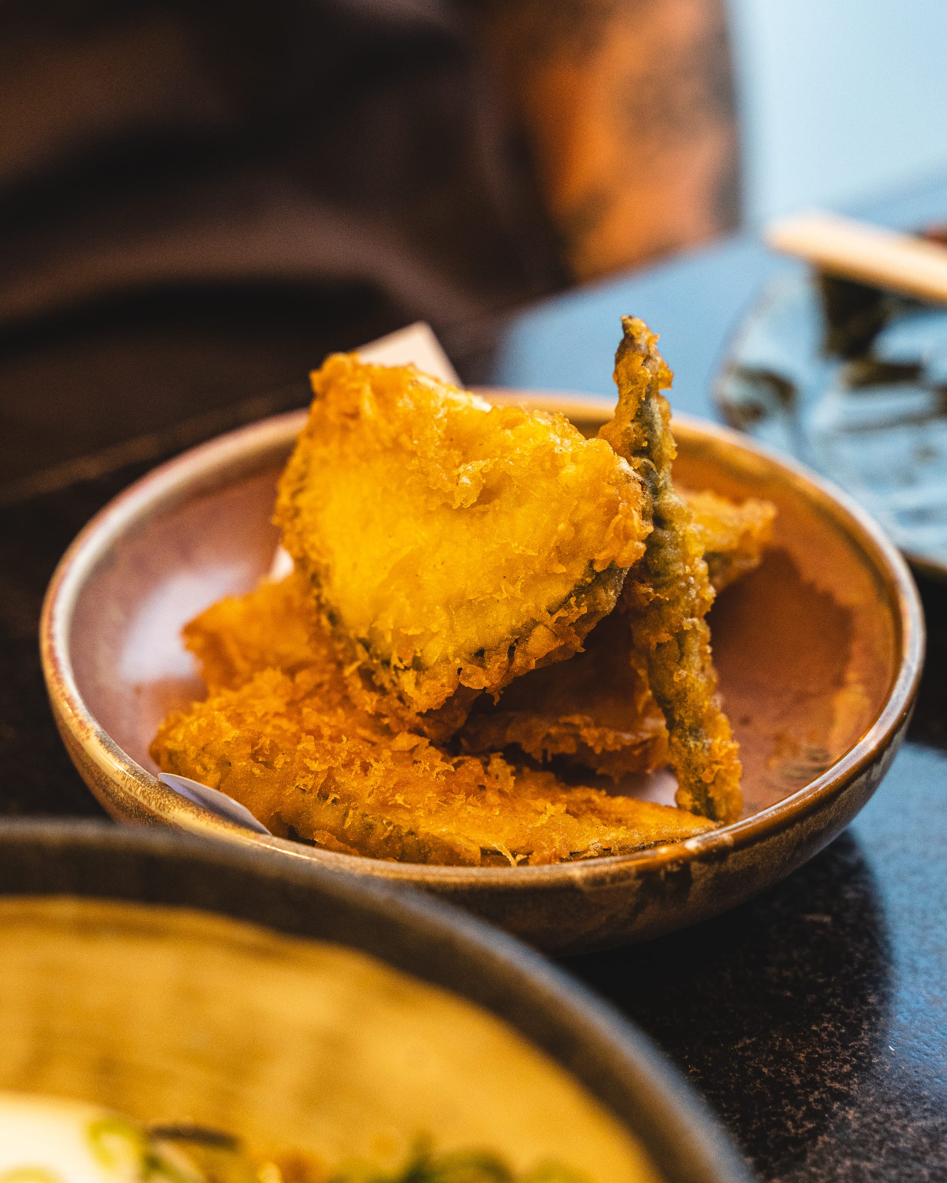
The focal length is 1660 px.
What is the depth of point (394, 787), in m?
0.27
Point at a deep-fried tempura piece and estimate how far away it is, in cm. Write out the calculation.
Pixel: (393, 784)
Edges: (161, 728), (701, 832)
Size in pixels = sqrt((701 - 161)**2 + (832 - 728)**2) = 550 px
Actual size ~ 9.0 cm
Depth = focal length * actual size / size in pixels = 1660 * 9.0 / 550 = 27.2 cm
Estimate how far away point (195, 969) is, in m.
0.20
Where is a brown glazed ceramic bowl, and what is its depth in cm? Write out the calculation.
Pixel: (763, 634)
Edges: (41, 628), (906, 717)
Size in pixels = sqrt((906 - 41)**2 + (717 - 628)**2) = 870 px
Actual size ~ 16.6 cm
Depth = focal length * actual size / size in pixels = 1660 * 16.6 / 870 = 31.7 cm
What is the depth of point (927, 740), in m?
0.33
